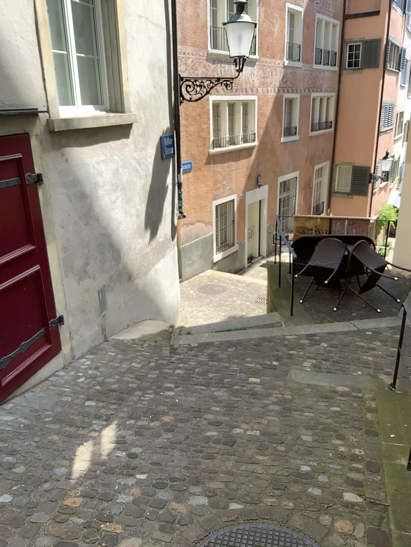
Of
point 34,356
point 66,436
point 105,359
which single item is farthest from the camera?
point 105,359

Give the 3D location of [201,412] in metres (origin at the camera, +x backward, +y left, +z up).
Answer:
(-3.49, 0.04, -1.07)

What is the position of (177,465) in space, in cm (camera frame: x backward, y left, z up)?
(-278, 17, -118)

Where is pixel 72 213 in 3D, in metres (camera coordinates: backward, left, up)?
(-4.20, 1.22, 0.53)

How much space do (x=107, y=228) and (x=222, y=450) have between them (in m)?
2.72

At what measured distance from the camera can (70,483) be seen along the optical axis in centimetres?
261

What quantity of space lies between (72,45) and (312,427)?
4.03m

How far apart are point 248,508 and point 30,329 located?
2273mm

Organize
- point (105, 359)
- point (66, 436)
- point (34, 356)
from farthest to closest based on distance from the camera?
1. point (105, 359)
2. point (34, 356)
3. point (66, 436)

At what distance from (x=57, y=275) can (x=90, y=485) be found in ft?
6.38

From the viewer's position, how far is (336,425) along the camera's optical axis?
3301mm

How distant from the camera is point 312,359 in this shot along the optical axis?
4.74 meters

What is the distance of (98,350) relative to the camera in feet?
15.6

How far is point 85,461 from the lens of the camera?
2822mm

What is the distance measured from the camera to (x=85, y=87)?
4.56 meters

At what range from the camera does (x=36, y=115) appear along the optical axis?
11.8 feet

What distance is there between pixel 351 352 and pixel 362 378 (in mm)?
762

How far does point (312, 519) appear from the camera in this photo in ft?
7.64

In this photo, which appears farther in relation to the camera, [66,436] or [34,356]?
[34,356]

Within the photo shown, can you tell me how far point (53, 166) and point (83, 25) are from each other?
5.46 ft

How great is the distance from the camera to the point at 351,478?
105 inches

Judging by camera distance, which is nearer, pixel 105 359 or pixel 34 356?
pixel 34 356
